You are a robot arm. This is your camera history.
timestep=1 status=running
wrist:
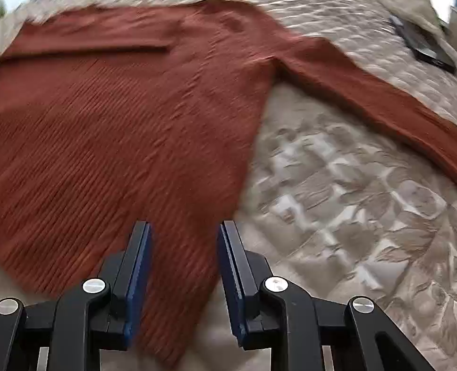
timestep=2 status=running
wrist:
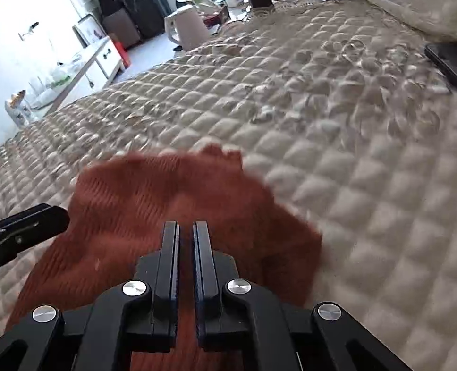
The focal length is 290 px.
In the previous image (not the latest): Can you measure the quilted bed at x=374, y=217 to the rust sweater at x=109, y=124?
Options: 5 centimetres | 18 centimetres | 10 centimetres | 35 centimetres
18 centimetres
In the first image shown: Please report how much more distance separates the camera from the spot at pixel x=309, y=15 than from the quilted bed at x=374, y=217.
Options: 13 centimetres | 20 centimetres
20 centimetres
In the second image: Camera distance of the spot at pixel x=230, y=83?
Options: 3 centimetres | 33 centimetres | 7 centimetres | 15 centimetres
33 centimetres
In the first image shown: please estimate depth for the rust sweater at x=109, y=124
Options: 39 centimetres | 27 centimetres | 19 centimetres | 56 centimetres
19 centimetres
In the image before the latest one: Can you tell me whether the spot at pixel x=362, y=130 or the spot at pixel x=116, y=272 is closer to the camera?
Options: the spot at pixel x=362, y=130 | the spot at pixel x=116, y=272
the spot at pixel x=116, y=272
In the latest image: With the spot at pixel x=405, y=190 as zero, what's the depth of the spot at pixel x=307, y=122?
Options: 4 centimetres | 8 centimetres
8 centimetres
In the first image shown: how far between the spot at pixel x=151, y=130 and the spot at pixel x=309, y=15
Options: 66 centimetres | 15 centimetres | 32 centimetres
32 centimetres
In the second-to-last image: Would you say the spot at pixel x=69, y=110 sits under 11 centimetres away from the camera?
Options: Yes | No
No
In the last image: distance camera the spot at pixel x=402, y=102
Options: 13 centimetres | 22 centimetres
22 centimetres
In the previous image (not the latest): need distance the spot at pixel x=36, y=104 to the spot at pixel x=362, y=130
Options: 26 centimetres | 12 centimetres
26 centimetres
